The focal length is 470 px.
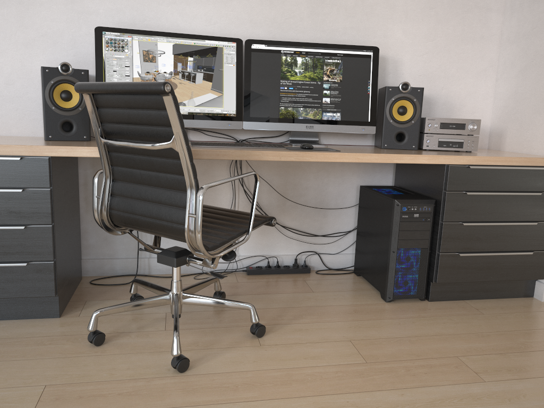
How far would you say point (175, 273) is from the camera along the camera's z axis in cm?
192

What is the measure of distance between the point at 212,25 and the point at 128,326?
1.56m

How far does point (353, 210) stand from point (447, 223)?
0.65 meters

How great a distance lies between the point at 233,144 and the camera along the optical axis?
2.21 meters

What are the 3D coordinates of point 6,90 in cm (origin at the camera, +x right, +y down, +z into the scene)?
(-132, -56, 234)

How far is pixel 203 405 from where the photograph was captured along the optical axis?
58.2 inches

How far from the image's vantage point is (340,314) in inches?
86.6

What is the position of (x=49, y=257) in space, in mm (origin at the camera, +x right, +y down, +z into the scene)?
(-922, 221, 1954)

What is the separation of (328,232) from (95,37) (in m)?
1.62

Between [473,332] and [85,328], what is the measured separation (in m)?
1.67

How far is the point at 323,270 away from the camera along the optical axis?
2826 mm

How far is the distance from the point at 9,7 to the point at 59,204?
1042 mm

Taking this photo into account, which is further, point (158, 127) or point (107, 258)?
point (107, 258)

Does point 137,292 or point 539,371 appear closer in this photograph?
point 539,371

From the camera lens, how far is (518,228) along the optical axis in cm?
237

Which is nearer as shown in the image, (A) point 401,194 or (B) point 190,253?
(B) point 190,253

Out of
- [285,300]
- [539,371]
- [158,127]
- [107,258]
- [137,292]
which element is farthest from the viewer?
[107,258]

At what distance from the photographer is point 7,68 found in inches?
91.4

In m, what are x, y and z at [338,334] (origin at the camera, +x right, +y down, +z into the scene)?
(0.28, 0.55, 2.00)

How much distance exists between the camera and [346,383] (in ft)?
5.36

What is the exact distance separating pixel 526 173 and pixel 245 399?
1.75 meters

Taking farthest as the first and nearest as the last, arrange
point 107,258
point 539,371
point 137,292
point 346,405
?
point 107,258 → point 137,292 → point 539,371 → point 346,405

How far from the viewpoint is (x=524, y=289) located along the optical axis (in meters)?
2.50
